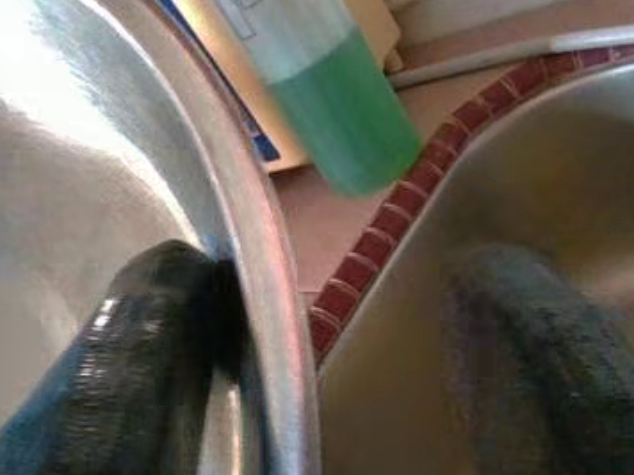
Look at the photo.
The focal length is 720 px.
Operator: depth from camera for point (567, 79)
Report lengths in centimeters. Answer in JSON.
Robot: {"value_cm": 39}
Operator: Is point (41, 466) nearer the camera than point (585, 201) is? Answer in JSON.
Robot: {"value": true}
Operator: point (577, 433) or point (57, 68) nearer to camera
Answer in JSON.
Robot: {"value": "point (577, 433)"}
Operator: Let me know the depth of point (332, 237). Report lengths in centimeters. Answer in JSON.
Robot: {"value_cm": 38}
Operator: If I'm looking through this camera, how far away is point (253, 184) in centimeters? Answer in JSON.
Robot: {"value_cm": 8}
Operator: For the log: distance between point (41, 466) and point (567, 79) in centimeters? Answer in JSON.
Robot: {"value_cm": 38}
